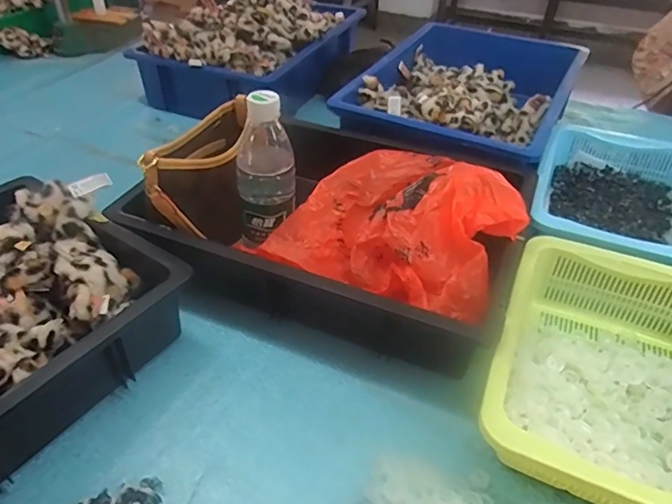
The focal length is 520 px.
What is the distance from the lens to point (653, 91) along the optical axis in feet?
4.197

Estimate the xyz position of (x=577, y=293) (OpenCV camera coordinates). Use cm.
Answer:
(27.5, 4.7, 61.1)

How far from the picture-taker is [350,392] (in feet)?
1.708

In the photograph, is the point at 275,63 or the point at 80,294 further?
the point at 275,63

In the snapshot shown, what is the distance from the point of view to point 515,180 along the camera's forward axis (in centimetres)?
68.0

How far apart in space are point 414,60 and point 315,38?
0.203 metres

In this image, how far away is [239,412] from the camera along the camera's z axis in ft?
1.625

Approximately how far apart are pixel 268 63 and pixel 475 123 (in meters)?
0.420

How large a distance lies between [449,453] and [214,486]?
20.5 centimetres

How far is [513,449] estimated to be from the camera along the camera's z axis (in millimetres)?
411

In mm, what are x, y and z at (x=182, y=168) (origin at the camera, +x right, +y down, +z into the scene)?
(-168, -91, 562)

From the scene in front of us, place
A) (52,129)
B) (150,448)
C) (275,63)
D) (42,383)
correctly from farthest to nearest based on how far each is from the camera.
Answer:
1. (275,63)
2. (52,129)
3. (150,448)
4. (42,383)

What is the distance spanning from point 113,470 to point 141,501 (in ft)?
0.136

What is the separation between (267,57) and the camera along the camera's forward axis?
3.277 ft

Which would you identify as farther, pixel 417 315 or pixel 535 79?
pixel 535 79

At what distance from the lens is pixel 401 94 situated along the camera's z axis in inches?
35.08

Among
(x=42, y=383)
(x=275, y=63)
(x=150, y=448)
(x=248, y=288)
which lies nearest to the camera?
(x=42, y=383)

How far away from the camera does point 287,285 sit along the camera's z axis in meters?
0.578

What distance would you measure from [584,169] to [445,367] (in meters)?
0.456

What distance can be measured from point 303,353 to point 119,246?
0.768 ft

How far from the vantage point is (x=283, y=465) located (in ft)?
1.509

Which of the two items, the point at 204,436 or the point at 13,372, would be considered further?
the point at 204,436

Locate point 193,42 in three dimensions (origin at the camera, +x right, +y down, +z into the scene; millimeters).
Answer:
(-269, -398, 966)
